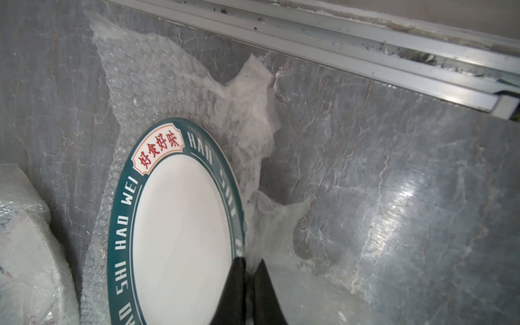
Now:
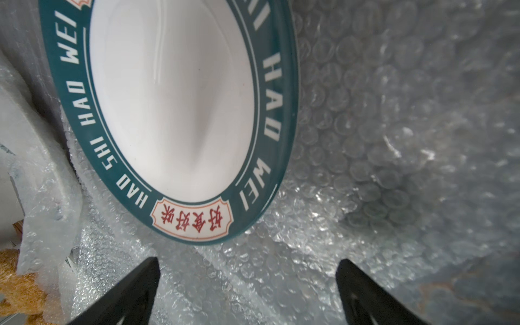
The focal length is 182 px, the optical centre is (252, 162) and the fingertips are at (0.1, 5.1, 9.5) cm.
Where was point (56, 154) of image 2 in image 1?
[66, 276]
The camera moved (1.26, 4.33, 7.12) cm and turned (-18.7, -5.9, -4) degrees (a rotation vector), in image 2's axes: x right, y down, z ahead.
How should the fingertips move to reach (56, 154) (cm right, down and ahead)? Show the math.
In image 1: (66, 276)
Lens distortion: small
Corrected for the turn = (66, 276) rotated by (18.7, 5.9, 4) degrees = (114, 190)
Disparity in x = 114 - 56 = 58 px
Pixels from centre = 114 - 252 = -138 px
Depth = (focal length * move right - pixels from centre * move ahead) / disparity = (182 * 1.26 - (-138) * 7.12) / 58 = (229.32 - (-982.56)) / 58 = 1211.88 / 58 = 20.9 cm
Right of the camera = (x - centre x) * depth / focal length = (56 - 252) * 20.9 / 182 = -22.5 cm
Down from the camera = (y - centre y) * depth / focal length = (154 - 162) * 20.9 / 182 = -0.9 cm
From the fingertips = (right, down, depth) - fingertips = (-22.5, -0.9, 20.9) - (0.1, 5.1, 9.5) = (-22.6, -6.0, 11.4) cm
Would the fingertips close on that exact spot? no
